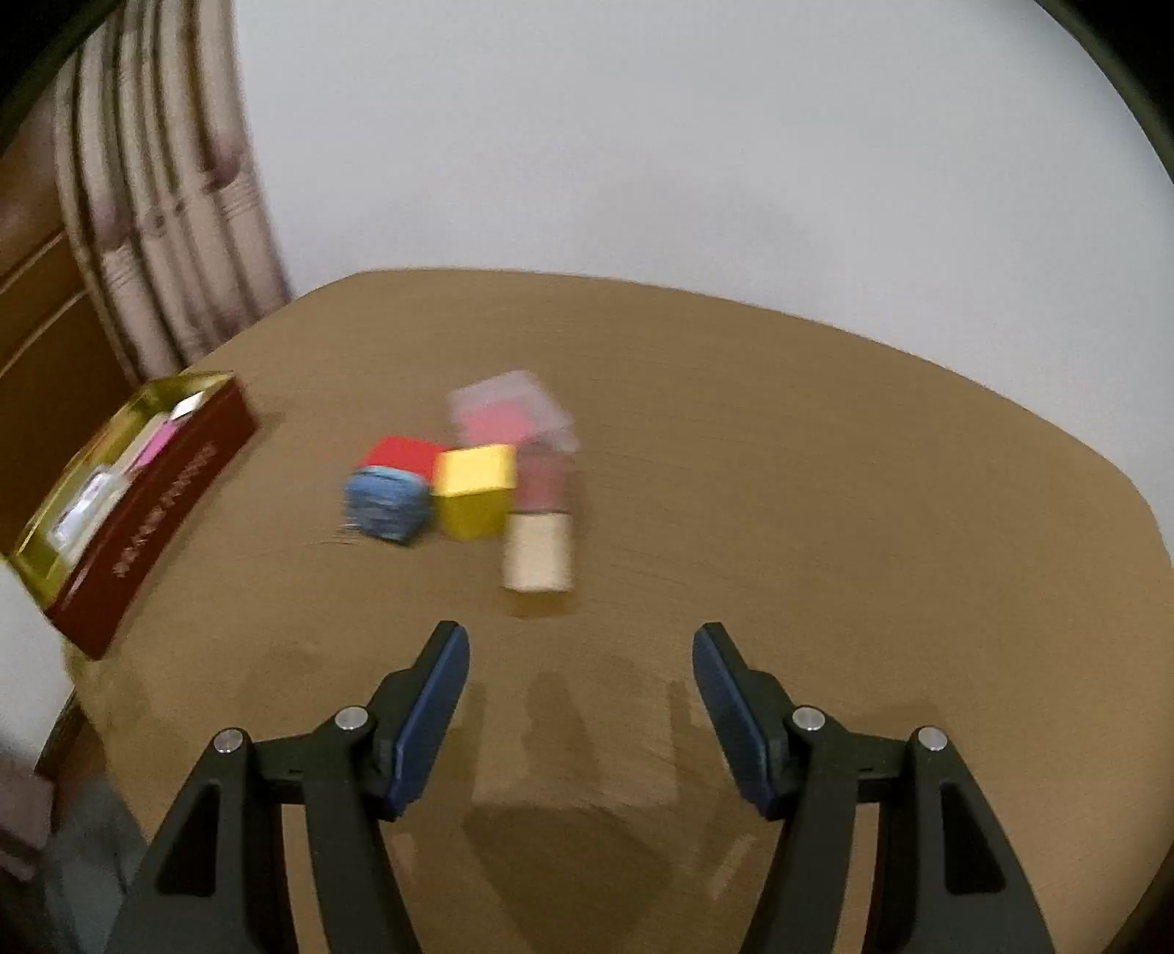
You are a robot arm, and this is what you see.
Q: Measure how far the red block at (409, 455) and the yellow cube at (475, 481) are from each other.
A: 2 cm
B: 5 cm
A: B
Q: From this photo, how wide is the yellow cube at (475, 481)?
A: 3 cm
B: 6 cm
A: A
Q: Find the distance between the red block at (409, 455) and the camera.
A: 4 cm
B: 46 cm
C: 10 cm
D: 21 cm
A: D
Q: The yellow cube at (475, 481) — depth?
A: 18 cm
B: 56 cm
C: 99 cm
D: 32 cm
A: A
